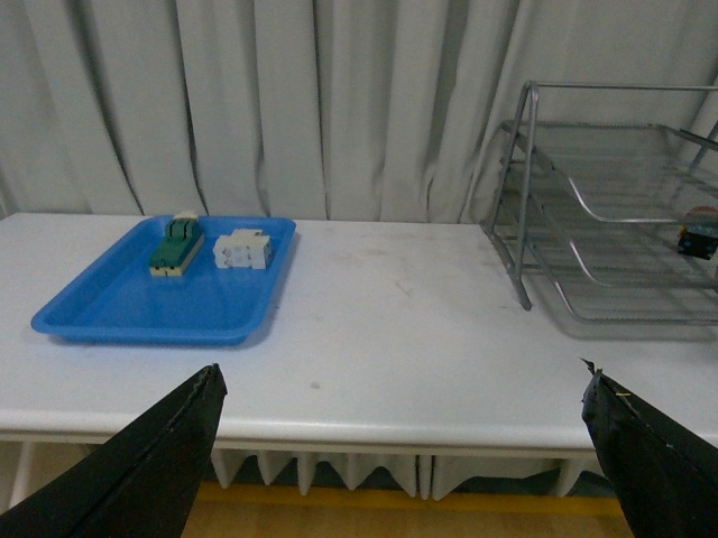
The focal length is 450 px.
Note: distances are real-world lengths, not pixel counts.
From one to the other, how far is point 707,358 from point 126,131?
0.85 meters

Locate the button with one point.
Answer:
(698, 232)

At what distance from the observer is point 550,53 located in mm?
615

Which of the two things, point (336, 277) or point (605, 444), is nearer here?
point (605, 444)

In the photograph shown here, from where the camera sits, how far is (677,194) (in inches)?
26.93

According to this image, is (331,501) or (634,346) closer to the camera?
(634,346)

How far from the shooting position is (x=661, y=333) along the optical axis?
0.54 m

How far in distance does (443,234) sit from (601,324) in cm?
30.0

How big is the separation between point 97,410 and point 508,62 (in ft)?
2.14

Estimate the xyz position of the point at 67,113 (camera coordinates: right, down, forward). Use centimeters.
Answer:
(-44.9, -25.1, 68.5)

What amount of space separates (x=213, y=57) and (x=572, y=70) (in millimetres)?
515

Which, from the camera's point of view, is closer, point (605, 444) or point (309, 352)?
point (605, 444)

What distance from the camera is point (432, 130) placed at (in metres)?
0.71

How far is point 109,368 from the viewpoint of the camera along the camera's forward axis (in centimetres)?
48.0

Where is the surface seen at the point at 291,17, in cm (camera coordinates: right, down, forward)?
(-9.1, -35.1, 60.2)

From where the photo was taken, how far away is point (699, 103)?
2.112ft

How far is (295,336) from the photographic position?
529 mm

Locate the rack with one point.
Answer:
[583, 214]

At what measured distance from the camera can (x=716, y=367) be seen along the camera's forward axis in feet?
1.62
